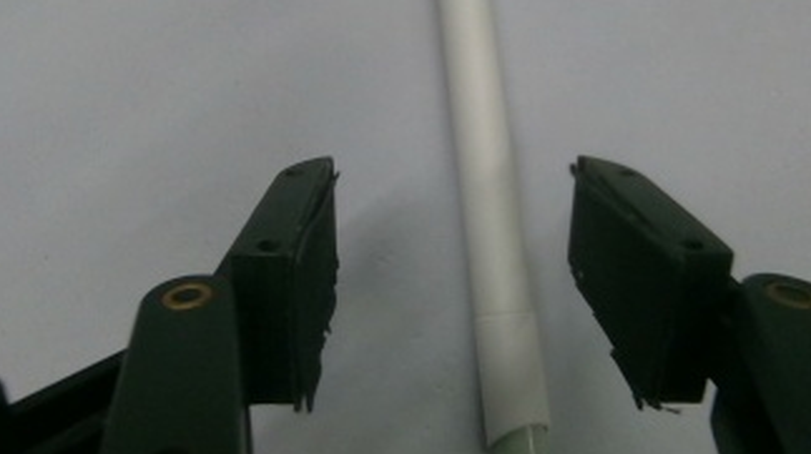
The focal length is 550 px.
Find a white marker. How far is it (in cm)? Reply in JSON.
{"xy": [503, 312], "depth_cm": 11.3}
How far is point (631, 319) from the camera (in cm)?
7.7
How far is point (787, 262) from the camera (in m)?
0.12
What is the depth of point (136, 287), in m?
0.12
